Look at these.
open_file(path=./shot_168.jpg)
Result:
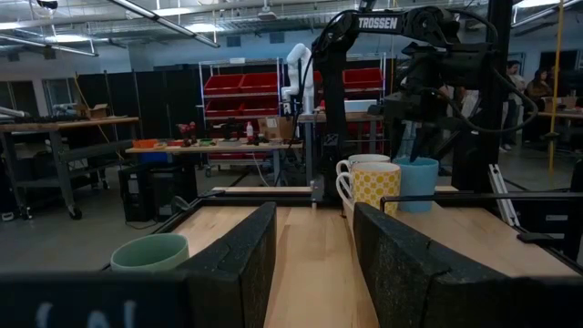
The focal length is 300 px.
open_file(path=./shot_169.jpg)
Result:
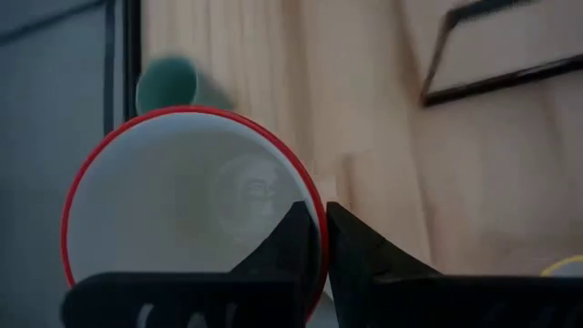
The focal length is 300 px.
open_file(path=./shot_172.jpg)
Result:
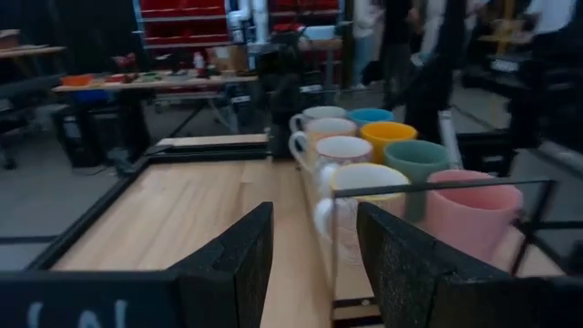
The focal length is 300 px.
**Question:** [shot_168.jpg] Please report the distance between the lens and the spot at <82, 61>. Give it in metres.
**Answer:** The camera is 4.88m from the spot at <82, 61>.

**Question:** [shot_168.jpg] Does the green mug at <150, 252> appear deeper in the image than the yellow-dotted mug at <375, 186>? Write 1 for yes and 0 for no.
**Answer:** 0

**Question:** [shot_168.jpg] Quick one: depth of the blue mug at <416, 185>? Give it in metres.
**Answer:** It's about 0.58m away.

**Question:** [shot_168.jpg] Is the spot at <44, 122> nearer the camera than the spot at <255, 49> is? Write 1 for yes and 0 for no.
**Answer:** 1

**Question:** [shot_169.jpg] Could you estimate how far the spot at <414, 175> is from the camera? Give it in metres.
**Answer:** Roughly 0.33m from the viewpoint.

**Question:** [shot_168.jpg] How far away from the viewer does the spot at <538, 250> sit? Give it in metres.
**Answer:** Looks like 0.51m.

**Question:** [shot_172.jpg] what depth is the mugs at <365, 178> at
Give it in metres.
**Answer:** Somewhere near 0.36m.

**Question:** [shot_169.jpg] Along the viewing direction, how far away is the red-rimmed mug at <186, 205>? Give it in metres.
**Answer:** Depth: 0.13m.

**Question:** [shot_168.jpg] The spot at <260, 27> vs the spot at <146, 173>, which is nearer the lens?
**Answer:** Pretty sure it's the spot at <146, 173>.

